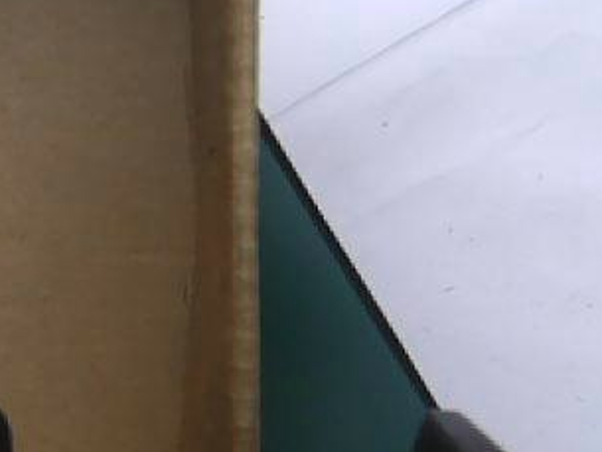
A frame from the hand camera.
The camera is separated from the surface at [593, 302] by 11.3 in.
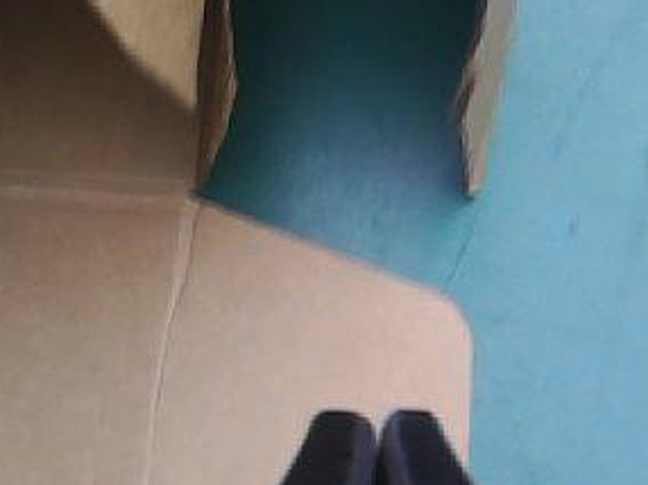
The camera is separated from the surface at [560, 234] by 14.3 in.
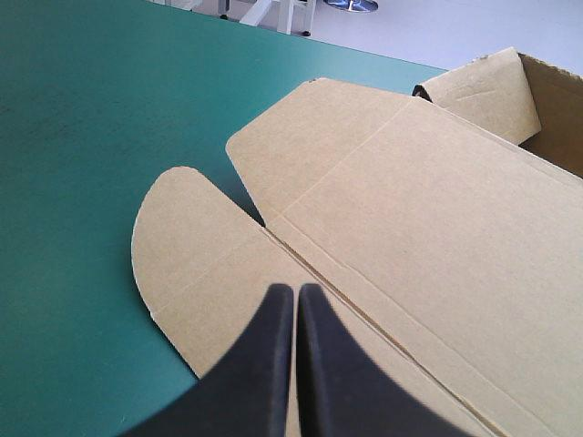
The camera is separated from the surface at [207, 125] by 19.4 in.
